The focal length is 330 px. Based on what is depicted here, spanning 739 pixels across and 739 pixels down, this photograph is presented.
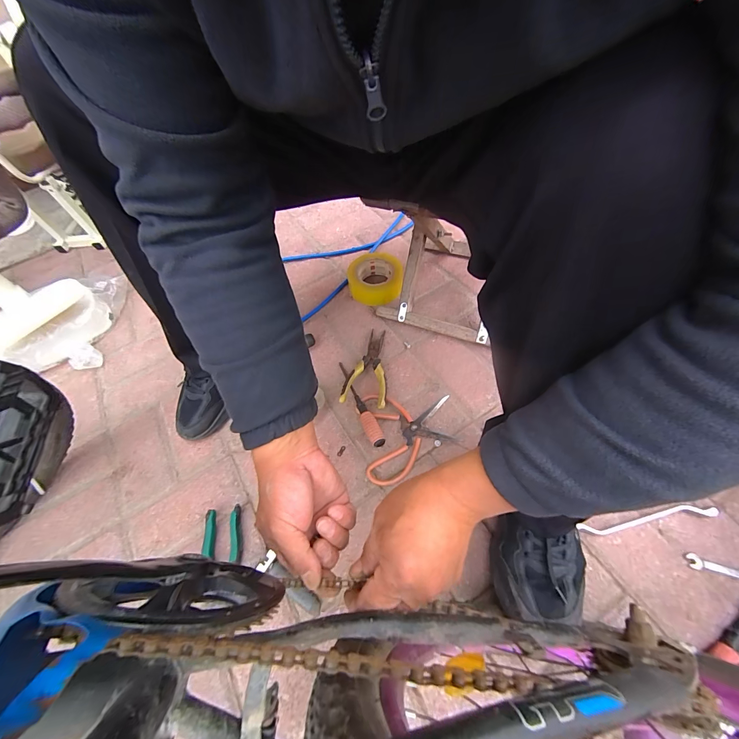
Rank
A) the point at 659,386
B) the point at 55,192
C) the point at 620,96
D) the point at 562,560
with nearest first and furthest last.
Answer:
the point at 620,96 < the point at 659,386 < the point at 562,560 < the point at 55,192

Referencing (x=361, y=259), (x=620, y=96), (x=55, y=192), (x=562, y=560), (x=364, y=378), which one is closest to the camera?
(x=620, y=96)

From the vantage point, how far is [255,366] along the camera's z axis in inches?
11.68

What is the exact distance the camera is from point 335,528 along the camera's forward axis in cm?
31.4

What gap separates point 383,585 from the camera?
24.9 cm

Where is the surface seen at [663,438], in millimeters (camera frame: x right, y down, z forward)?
(153, 36, 170)

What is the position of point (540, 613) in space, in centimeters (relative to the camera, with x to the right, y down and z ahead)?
(19.4, 27.6, 36.9)

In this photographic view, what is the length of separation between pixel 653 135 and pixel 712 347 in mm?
102

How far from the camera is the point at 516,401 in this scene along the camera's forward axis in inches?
10.52

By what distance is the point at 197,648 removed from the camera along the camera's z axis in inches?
7.28

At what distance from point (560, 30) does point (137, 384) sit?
2.730 ft

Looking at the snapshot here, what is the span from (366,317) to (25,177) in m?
0.910

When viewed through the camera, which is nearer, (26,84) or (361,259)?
(26,84)

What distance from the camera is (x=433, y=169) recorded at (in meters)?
0.326

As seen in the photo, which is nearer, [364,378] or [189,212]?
[189,212]

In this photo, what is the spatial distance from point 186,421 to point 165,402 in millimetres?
123

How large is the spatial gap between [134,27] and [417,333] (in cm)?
58.7

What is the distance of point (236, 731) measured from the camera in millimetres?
219

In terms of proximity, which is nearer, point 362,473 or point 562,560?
point 562,560

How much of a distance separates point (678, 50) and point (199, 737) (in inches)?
17.69

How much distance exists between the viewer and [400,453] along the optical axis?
0.566m

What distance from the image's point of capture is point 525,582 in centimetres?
39.0

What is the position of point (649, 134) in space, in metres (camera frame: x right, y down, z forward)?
(0.127, -0.107, 0.148)
